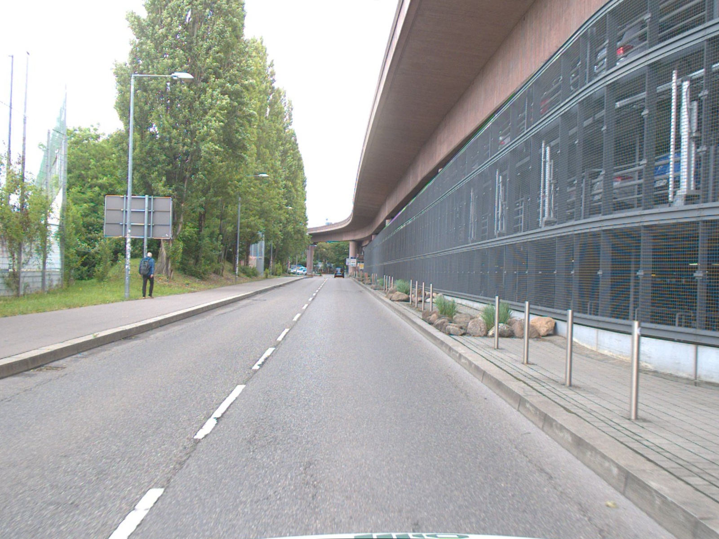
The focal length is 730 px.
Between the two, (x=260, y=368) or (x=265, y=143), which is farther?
(x=265, y=143)

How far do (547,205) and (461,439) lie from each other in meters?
11.6

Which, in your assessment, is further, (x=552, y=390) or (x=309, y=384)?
(x=309, y=384)

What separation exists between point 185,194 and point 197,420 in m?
35.5

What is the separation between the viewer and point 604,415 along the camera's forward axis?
7.04m

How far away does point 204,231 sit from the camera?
5205 centimetres

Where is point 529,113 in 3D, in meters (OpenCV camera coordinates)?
(4.53, -3.98, 19.29)

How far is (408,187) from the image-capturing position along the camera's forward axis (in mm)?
62970

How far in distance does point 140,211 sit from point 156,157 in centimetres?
682

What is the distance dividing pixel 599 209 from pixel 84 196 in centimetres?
4774

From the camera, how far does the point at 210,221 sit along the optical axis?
62.2 m

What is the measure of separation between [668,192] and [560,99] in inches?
219

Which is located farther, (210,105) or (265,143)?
(265,143)

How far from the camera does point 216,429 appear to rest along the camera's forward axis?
7079 millimetres

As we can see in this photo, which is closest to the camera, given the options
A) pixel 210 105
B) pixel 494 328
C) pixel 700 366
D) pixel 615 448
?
pixel 615 448

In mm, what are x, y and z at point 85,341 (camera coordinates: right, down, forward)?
(-5058, 1270, 13488)

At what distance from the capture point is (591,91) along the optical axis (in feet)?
47.0

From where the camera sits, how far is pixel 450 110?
1587 inches

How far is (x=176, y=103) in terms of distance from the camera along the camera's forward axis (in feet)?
133

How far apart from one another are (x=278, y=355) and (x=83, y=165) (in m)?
41.4

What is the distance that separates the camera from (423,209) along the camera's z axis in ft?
146

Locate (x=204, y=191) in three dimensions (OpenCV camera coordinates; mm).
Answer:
(-10800, -5196, 50737)

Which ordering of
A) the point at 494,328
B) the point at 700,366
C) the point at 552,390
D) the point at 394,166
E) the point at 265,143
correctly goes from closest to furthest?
1. the point at 552,390
2. the point at 700,366
3. the point at 494,328
4. the point at 394,166
5. the point at 265,143
